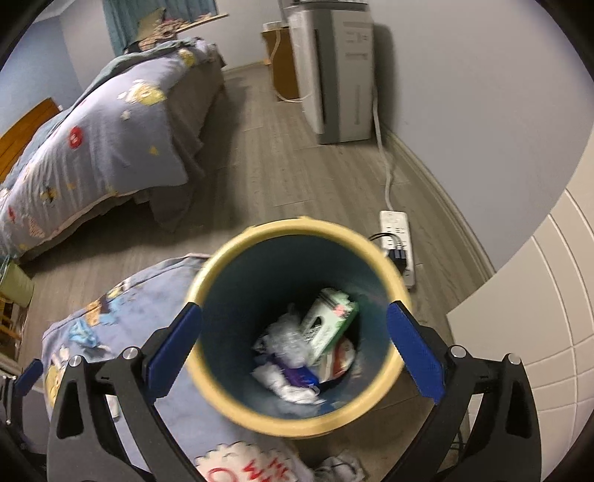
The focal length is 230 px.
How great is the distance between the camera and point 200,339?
0.235 meters

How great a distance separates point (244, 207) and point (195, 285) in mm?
487

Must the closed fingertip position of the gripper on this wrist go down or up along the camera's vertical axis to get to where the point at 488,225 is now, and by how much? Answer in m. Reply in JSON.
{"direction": "up", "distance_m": 0.078}

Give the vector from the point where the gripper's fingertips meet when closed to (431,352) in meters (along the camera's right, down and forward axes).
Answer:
(0.049, 0.004, -0.064)

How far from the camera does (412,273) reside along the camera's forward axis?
49.3 centimetres

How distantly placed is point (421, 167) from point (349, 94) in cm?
37.7

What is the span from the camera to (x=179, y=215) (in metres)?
0.724

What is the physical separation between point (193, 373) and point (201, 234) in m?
0.539

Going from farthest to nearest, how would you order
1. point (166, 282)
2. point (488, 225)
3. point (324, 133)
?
point (324, 133)
point (488, 225)
point (166, 282)

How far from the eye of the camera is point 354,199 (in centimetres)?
68.1

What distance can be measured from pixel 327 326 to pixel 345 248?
0.491 ft

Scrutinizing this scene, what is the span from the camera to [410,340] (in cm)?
8.2

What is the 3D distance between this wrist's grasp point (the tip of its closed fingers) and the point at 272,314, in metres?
0.311

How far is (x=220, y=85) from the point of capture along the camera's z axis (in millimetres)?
1516

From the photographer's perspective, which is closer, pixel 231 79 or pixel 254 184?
pixel 254 184

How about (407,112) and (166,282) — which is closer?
(166,282)

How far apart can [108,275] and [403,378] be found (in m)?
0.966

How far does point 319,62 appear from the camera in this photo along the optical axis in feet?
1.959

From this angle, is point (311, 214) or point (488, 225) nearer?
point (488, 225)

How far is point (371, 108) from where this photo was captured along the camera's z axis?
0.757 metres

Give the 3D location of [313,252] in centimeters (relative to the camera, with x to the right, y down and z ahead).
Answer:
(2.7, 1.4, 32.3)

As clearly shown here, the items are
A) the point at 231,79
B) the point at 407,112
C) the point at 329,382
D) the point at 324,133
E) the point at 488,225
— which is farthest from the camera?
the point at 231,79

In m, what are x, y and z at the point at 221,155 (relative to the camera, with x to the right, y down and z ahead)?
(-0.327, -0.392, 0.939)

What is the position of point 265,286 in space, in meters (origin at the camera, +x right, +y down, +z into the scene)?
(-0.046, 0.069, 0.359)

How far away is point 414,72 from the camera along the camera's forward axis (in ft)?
1.572

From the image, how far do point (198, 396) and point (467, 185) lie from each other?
2.270 ft

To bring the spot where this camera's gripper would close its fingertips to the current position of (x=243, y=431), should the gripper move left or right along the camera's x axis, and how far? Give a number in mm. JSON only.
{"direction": "left", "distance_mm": 58}
